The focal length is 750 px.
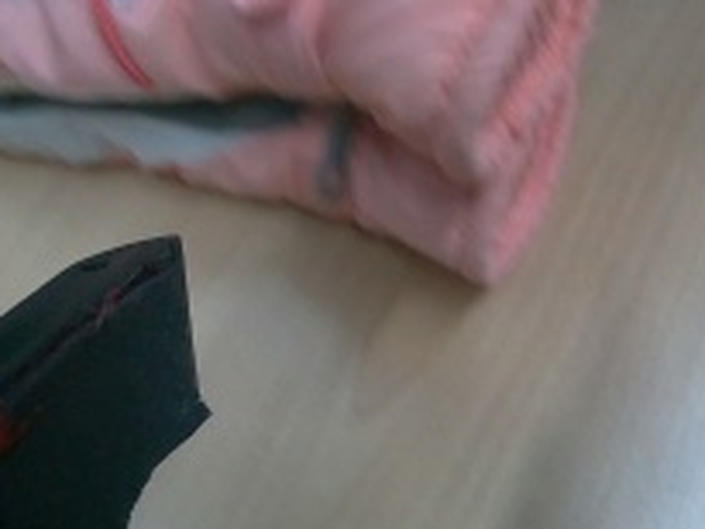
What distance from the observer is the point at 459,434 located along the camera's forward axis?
18.7 centimetres

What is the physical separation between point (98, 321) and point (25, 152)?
0.628ft

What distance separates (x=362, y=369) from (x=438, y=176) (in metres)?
0.06

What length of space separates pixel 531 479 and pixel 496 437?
0.043 ft

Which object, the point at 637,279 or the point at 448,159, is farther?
the point at 637,279

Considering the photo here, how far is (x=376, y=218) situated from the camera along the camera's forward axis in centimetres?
19.9

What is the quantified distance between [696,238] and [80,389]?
0.18 meters

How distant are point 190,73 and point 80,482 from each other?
0.426 feet

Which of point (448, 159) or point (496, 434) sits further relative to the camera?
point (496, 434)

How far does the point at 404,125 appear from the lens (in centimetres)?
15.2

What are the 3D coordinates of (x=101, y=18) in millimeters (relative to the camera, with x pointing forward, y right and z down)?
(186, -59, -58)

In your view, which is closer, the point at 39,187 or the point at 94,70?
the point at 94,70

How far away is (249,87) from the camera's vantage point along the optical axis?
182mm

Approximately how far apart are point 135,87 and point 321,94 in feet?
0.17

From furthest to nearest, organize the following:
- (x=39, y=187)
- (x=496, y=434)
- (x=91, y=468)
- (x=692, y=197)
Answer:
(x=39, y=187) > (x=692, y=197) > (x=496, y=434) > (x=91, y=468)

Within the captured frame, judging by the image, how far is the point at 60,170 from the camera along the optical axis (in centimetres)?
24.6

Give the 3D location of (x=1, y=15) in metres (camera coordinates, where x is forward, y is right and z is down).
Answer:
(0.201, -0.087, -0.063)

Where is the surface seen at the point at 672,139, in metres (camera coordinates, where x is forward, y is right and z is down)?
(0.226, 0.102, -0.040)

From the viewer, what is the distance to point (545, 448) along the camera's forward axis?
0.598ft

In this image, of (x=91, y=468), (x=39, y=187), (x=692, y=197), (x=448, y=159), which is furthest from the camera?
(x=39, y=187)

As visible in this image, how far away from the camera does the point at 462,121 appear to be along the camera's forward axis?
5.77 inches

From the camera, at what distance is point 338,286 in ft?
0.70

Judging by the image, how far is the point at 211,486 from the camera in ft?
0.62
